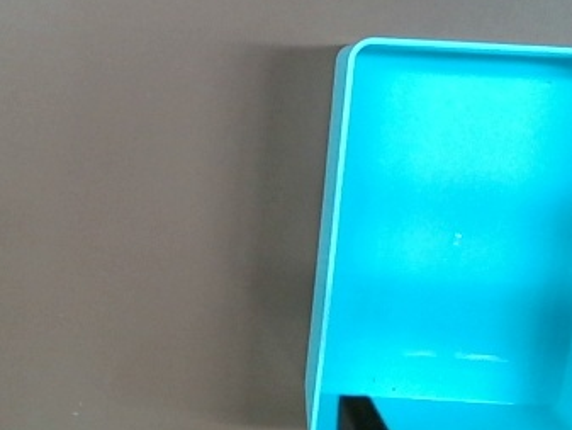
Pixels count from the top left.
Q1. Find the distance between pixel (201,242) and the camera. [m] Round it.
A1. Roughly 0.54 m.

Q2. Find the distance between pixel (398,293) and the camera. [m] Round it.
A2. Roughly 0.57 m.

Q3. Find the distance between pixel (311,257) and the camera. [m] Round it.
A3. Roughly 0.55 m.

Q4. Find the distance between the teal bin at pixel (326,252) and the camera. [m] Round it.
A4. Roughly 0.46 m.

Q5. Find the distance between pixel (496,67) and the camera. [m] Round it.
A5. Roughly 0.52 m.

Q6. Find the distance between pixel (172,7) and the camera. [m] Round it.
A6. Roughly 0.48 m.

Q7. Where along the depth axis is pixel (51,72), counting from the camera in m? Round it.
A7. Roughly 0.49 m.

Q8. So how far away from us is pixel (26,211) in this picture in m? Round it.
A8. Roughly 0.52 m.

